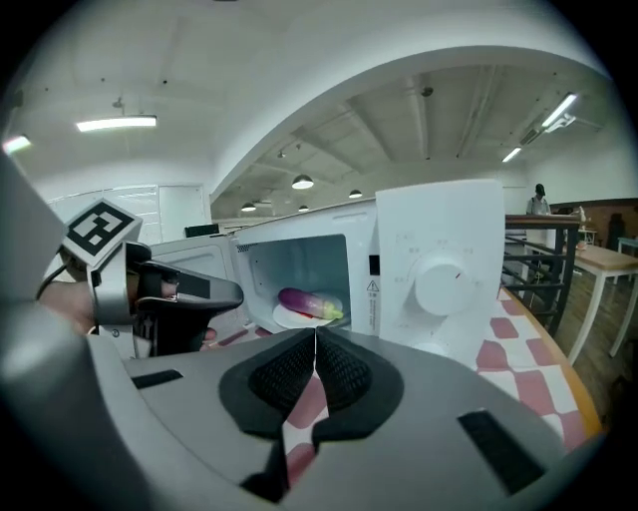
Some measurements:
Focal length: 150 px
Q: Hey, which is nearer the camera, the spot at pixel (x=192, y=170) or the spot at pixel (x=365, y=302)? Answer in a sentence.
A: Of the spot at pixel (x=192, y=170) and the spot at pixel (x=365, y=302), the one in front from the camera's view is the spot at pixel (x=365, y=302).
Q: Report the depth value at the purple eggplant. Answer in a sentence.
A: The depth of the purple eggplant is 291 mm.
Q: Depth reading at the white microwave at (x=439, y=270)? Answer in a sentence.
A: Along the camera's viewing axis, the white microwave at (x=439, y=270) is 83 mm out.
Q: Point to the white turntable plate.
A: (x=290, y=318)
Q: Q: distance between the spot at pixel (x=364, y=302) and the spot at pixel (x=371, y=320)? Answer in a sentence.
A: The distance from the spot at pixel (x=364, y=302) to the spot at pixel (x=371, y=320) is 23 mm.
